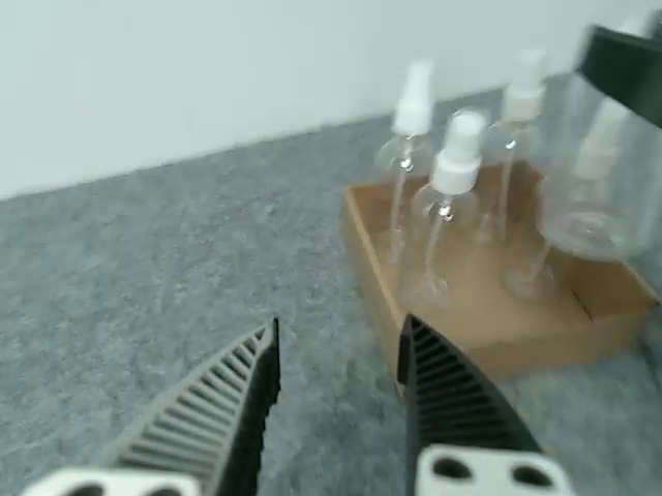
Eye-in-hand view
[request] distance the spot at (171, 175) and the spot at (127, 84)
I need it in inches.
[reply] 4.0 inches
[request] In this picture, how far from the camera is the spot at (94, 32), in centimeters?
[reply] 44.5 centimeters
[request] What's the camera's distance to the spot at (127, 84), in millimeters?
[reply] 479 millimeters
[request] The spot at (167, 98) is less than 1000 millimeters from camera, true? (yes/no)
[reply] yes
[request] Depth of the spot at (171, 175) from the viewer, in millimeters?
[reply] 479 millimeters
